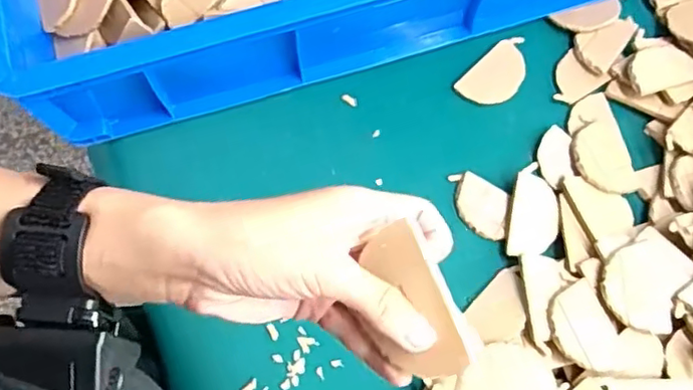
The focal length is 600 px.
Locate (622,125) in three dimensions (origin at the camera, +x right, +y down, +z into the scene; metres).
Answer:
(0.250, -0.063, 0.546)

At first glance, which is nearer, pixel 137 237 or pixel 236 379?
pixel 137 237

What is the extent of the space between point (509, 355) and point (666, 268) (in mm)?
135

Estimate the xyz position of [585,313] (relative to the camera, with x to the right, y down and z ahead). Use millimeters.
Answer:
(181, 90, 457)

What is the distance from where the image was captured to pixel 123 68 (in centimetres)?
42.9

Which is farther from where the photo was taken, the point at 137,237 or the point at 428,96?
the point at 428,96

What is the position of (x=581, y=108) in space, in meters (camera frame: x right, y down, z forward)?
(0.210, -0.078, 0.540)

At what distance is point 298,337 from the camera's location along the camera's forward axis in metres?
0.48

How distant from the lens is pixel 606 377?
43.7 centimetres

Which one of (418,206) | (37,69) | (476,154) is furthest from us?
(476,154)

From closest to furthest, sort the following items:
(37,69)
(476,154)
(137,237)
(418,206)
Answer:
(137,237)
(418,206)
(37,69)
(476,154)

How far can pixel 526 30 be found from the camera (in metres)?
0.56

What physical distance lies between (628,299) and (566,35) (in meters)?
0.25

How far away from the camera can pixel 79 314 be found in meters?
0.27

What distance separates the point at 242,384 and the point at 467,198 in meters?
0.24

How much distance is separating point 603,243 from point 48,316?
391 millimetres

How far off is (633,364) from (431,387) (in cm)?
14.7

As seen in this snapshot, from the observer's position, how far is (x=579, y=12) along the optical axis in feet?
1.85

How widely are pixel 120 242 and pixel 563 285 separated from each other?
0.34m

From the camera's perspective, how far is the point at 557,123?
1.758 ft

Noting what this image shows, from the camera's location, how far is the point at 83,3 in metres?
0.50

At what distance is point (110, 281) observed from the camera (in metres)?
0.26

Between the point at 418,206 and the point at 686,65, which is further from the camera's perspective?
the point at 686,65
